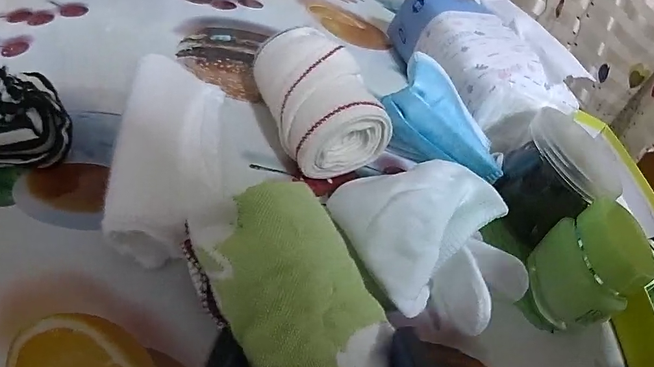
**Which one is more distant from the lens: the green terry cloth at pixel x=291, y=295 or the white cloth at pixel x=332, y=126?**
white cloth

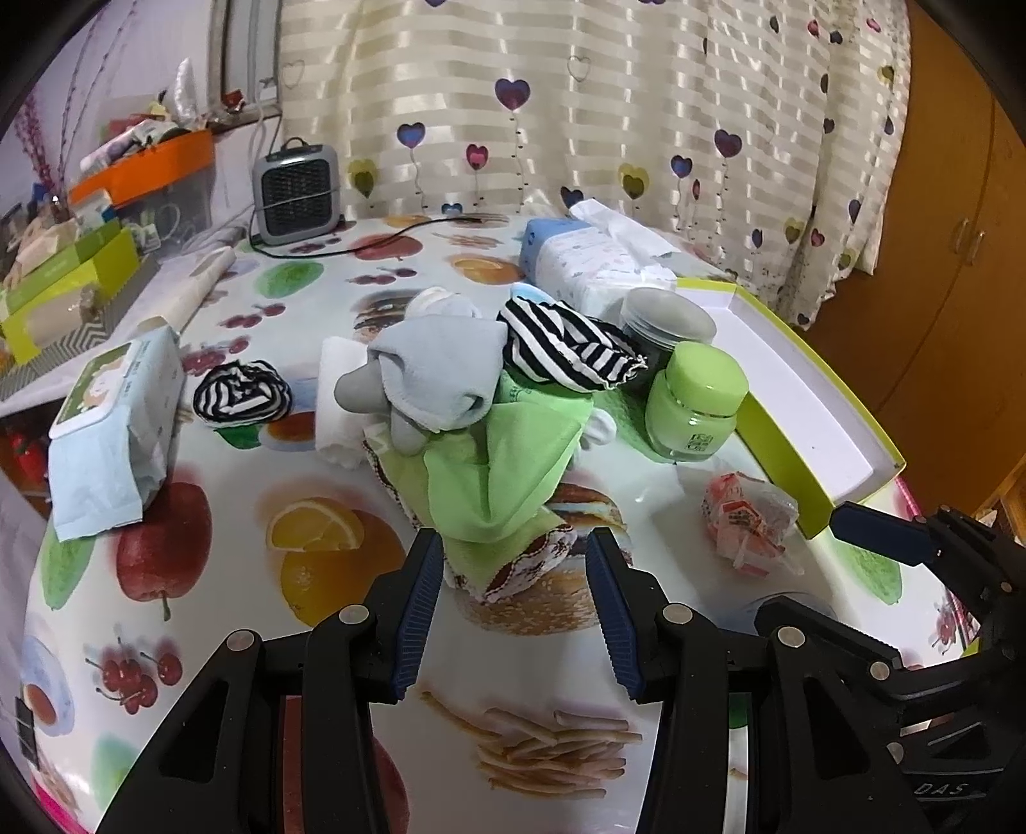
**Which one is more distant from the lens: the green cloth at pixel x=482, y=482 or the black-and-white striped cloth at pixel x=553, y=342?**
black-and-white striped cloth

